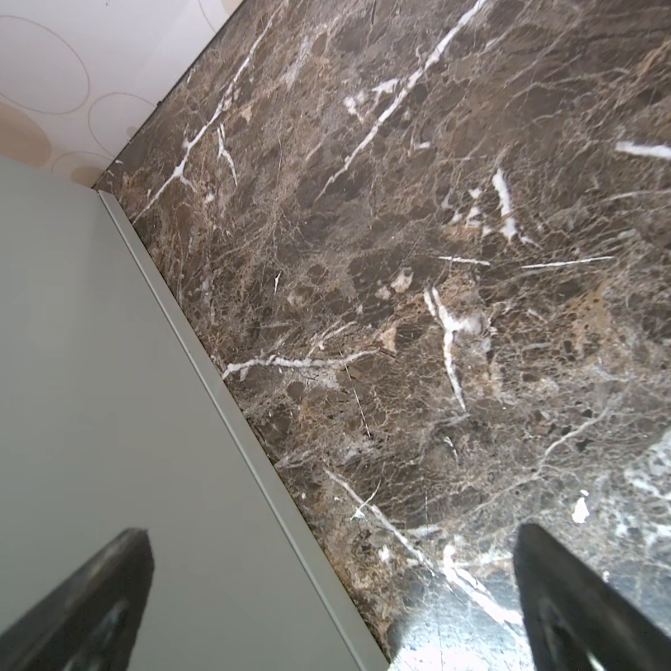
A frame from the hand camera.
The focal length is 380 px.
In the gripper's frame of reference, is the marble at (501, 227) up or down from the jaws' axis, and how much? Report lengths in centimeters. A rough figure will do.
Up by 4 cm
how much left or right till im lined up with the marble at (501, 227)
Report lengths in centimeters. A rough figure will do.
Right by 10 cm
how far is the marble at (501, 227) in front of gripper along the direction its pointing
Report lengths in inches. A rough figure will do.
6 in
